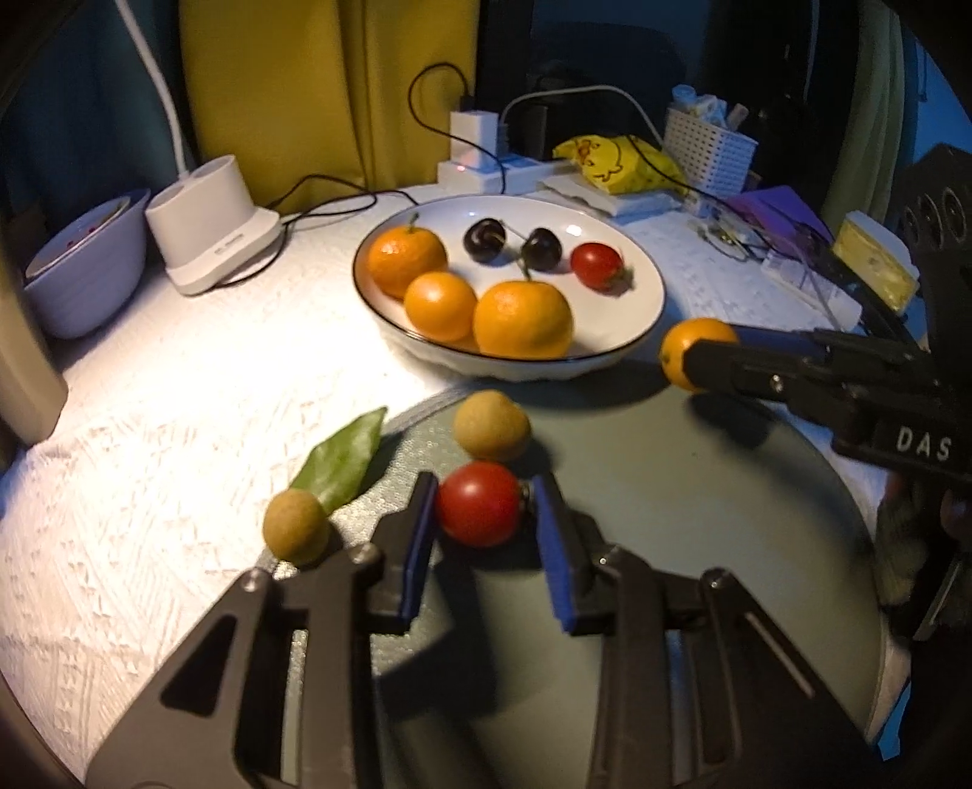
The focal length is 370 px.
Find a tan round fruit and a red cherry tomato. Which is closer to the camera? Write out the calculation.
Tan round fruit: pixel (492, 425), depth ≈ 12.5 cm
Red cherry tomato: pixel (480, 502), depth ≈ 10.4 cm
Compare the depths: 10.4 < 12.5
Answer: red cherry tomato
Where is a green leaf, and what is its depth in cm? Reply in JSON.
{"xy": [344, 462], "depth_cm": 13.2}
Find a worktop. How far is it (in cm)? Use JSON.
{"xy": [183, 395], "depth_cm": 15.2}
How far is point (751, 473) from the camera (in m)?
0.141
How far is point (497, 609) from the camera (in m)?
0.107
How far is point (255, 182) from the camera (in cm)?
25.5
